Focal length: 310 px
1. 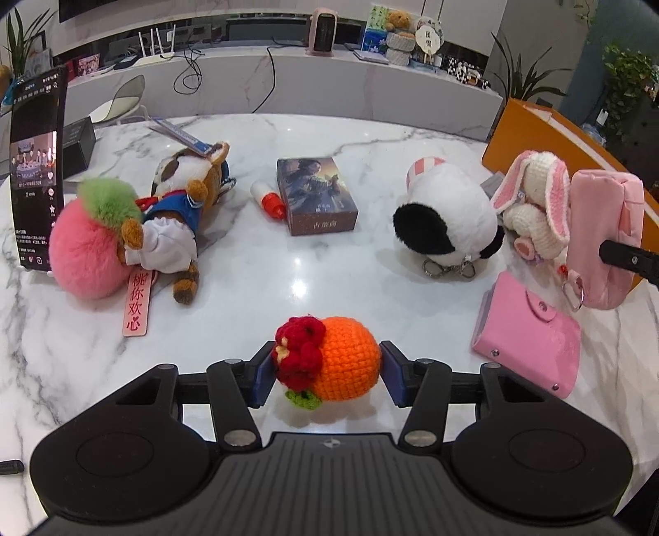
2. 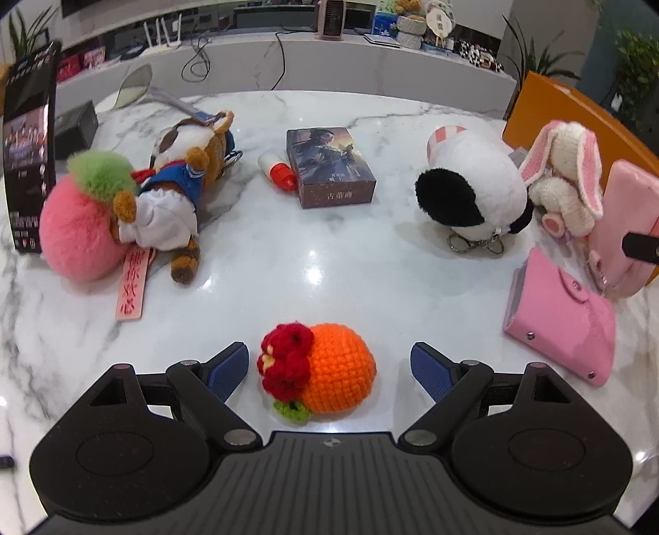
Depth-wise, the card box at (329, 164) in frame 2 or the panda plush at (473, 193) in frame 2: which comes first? The panda plush.
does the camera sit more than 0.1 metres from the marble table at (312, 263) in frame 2 Yes.
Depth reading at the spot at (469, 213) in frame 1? Approx. 0.21 metres.
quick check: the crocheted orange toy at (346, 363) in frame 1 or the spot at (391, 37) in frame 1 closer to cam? The crocheted orange toy at (346, 363) in frame 1.
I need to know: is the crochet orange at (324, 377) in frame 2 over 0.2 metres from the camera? No.
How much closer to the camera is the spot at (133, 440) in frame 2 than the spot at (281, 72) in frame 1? 1.08 metres.
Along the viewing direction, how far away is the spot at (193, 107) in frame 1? Approx. 1.18 metres.
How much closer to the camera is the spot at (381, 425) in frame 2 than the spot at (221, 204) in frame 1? 0.13 metres.
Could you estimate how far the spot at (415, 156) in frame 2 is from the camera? Approx. 0.30 metres.
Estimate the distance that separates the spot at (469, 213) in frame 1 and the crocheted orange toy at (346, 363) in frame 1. Approx. 0.16 metres.
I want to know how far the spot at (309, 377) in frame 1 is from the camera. Approx. 0.12 metres.
